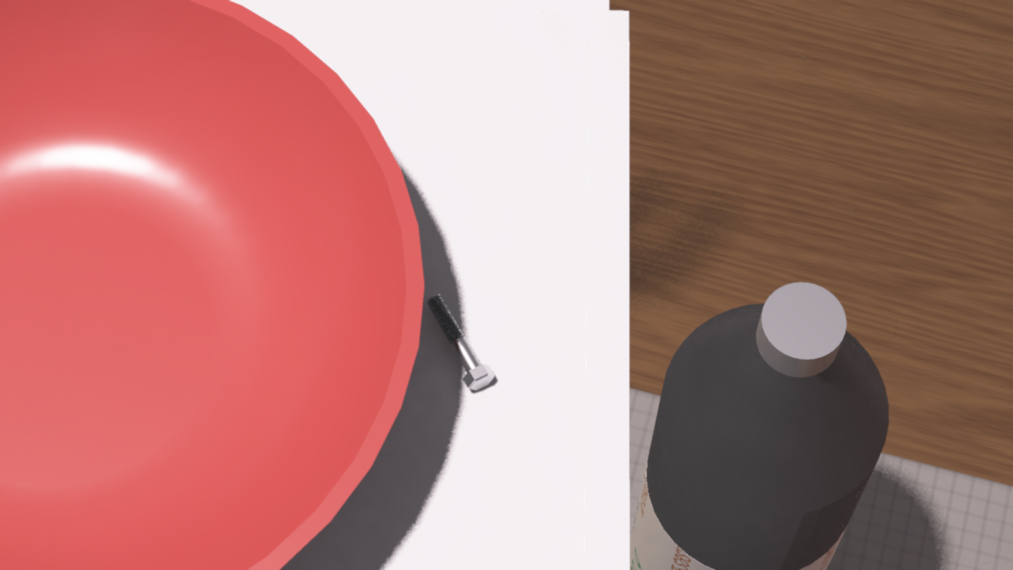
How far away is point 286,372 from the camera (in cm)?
37.7

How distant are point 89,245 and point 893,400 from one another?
1.74m

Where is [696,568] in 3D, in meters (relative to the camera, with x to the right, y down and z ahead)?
(0.079, 0.118, 0.891)

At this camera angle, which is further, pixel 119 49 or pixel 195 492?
pixel 119 49

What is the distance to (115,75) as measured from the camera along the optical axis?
39.6 centimetres

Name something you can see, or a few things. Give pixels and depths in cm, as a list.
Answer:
- bolt (460,345): 38.3 cm

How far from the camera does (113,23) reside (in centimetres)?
39.3

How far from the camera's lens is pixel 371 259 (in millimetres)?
374

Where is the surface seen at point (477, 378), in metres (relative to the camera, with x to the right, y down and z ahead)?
(-0.005, 0.016, 0.379)

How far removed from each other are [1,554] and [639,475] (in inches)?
28.45

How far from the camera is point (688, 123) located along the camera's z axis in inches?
86.45

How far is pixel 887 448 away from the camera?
204.4cm

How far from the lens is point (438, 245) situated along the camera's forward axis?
396 millimetres

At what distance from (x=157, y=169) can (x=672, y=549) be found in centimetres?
53.2

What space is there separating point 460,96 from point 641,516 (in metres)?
0.54

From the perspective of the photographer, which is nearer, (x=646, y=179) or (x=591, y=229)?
(x=591, y=229)

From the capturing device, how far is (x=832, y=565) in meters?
1.05

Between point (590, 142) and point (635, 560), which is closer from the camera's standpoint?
point (590, 142)
